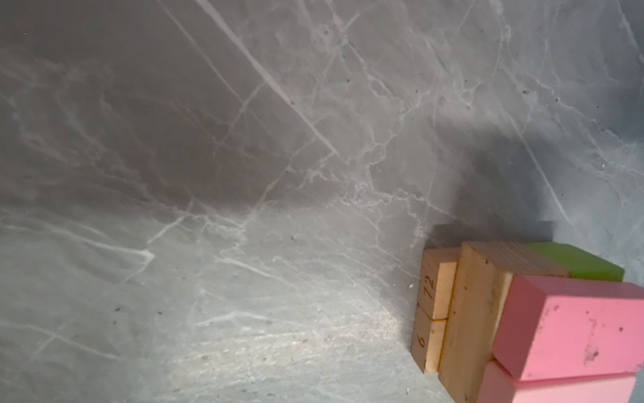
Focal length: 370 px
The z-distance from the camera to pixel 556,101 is 15 centimeters.
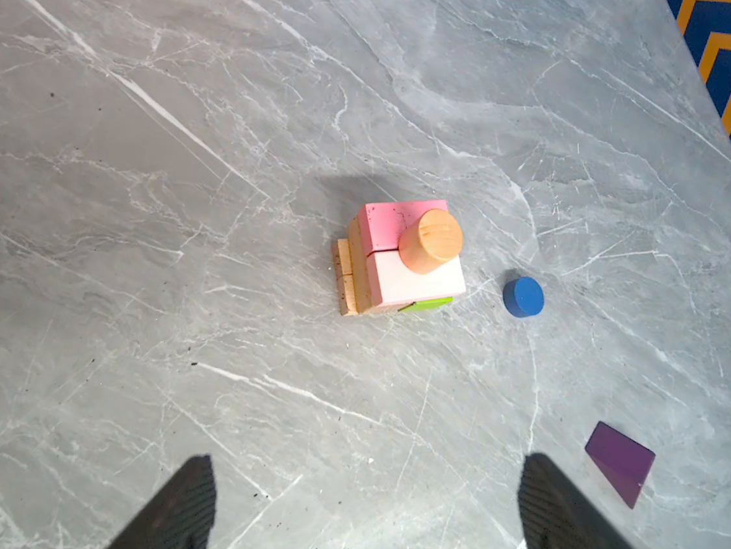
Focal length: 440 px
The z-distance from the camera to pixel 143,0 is 31 centimeters.
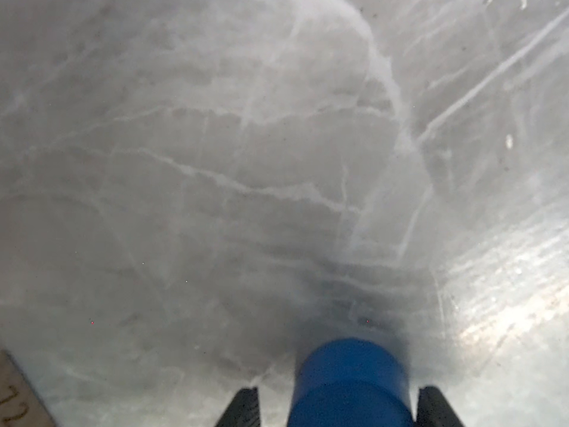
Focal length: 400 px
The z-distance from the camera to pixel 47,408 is 13 centimeters.
